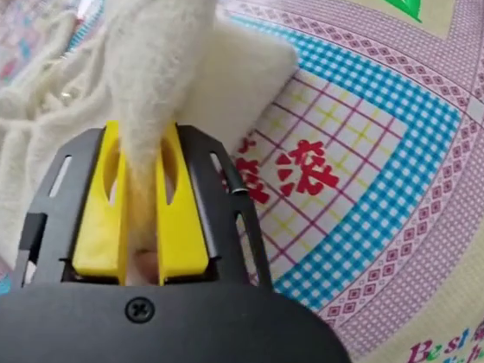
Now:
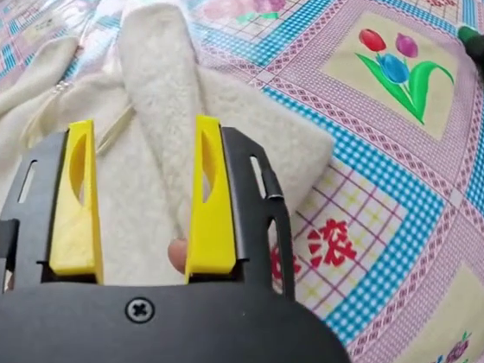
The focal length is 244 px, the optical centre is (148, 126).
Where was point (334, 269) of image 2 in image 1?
[311, 198]
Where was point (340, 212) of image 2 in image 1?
[315, 131]
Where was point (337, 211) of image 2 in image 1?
[310, 130]
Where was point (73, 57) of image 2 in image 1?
[73, 31]
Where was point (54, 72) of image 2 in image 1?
[56, 49]
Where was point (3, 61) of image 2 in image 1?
[20, 54]
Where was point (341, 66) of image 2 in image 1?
out of view
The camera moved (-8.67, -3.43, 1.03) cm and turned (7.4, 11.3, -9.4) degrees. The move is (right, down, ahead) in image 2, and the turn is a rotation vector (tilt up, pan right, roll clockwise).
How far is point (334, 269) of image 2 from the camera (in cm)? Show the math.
Match in image 1: (311, 198)
Lens distortion: too large to triangulate
Depth by eye ≈ 15.6 cm
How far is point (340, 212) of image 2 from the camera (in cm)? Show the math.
Match in image 1: (315, 131)
Lens distortion: too large to triangulate
Depth by eye ≈ 18.0 cm
